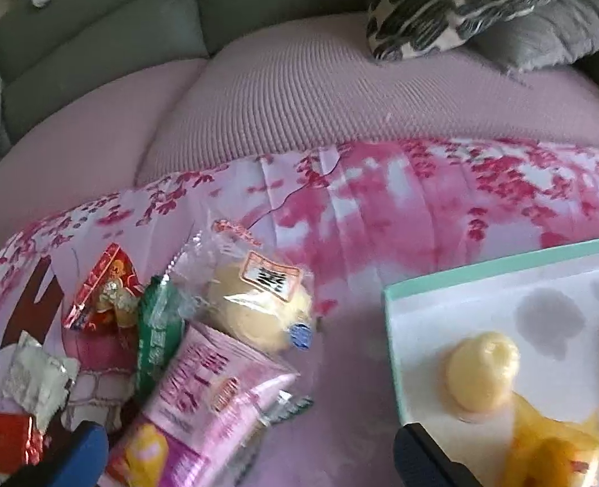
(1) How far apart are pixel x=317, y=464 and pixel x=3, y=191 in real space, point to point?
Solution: Just about 82.7 cm.
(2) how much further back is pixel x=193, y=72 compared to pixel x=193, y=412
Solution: About 58.6 cm.
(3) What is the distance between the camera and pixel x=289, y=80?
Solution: Somewhere near 42.6 cm.
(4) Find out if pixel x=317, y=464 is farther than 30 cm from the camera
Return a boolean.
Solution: false
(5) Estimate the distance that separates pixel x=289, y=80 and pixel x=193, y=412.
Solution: Looks like 41.5 cm.
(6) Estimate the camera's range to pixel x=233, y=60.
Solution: Somewhere near 57.8 cm.
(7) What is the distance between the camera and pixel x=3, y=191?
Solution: Close to 56.8 cm.
